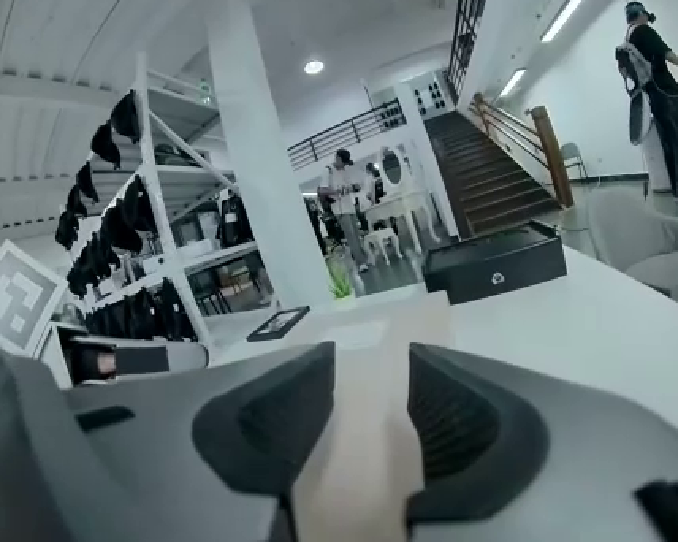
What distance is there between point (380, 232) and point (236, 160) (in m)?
2.18

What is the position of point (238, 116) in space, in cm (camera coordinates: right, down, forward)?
(-58.2, -82.3, 111.8)

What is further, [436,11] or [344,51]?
[344,51]

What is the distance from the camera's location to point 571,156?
2707 millimetres

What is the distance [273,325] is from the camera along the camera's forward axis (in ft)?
2.17

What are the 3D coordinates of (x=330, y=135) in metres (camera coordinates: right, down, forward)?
(-0.311, -3.628, 5.822)

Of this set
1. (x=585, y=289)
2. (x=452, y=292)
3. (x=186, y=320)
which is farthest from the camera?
(x=186, y=320)

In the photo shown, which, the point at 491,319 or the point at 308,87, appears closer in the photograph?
the point at 491,319

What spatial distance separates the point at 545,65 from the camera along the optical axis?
2214 millimetres

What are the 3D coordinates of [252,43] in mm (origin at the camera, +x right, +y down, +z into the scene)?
(-638, -1465, 1140)

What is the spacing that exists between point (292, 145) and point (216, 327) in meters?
6.04

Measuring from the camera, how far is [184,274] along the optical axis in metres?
0.91

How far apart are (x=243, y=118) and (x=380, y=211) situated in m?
2.56

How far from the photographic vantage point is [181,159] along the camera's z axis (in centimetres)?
116.2

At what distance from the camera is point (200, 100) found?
112.5 centimetres

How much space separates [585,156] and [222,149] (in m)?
7.70

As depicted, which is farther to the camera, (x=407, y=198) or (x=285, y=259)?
(x=407, y=198)

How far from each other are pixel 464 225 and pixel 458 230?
3.99 inches

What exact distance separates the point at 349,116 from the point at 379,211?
388.7cm

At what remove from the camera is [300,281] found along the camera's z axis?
1.32 m

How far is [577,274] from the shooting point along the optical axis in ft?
0.95

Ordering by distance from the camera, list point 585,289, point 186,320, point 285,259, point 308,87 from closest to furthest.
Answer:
point 585,289 < point 186,320 < point 285,259 < point 308,87

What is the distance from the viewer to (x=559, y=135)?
111.71 inches
